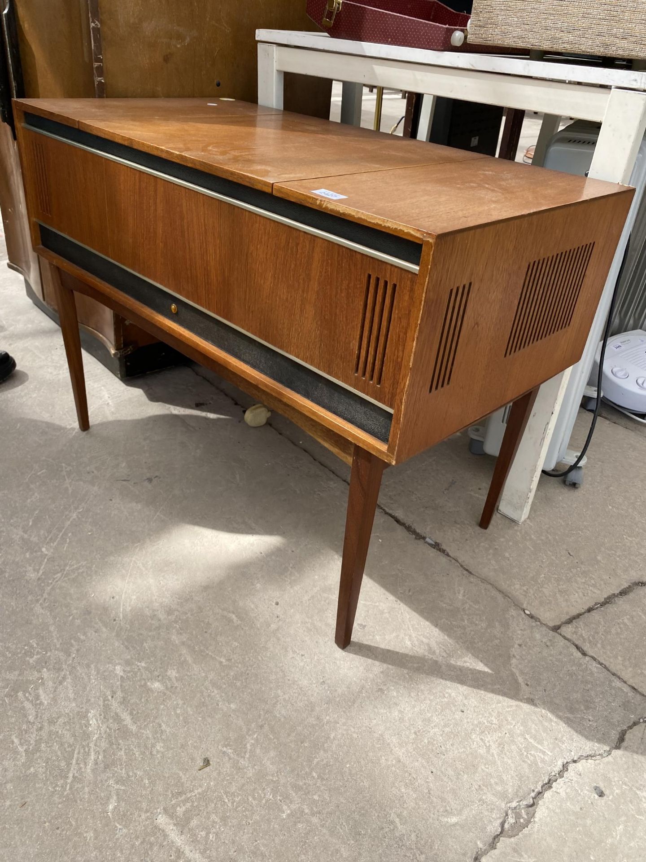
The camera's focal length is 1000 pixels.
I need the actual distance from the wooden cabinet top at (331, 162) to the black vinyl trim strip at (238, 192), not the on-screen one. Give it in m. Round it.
0.21 metres

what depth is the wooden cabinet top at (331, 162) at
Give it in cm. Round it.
172 centimetres

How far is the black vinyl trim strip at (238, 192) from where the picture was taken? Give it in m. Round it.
1.60 metres

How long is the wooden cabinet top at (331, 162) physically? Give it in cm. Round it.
106 centimetres

